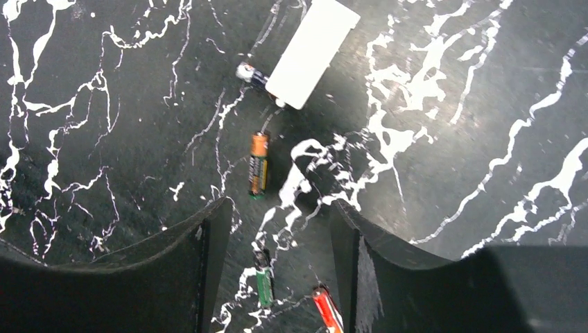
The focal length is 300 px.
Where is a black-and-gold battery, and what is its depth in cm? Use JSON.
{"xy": [260, 142], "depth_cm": 18.2}
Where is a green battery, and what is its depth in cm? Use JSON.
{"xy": [260, 254], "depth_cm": 21.2}
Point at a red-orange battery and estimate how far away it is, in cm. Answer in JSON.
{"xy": [323, 301], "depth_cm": 21.0}
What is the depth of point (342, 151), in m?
0.19
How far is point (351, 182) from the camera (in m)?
0.19
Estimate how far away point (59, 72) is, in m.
0.20
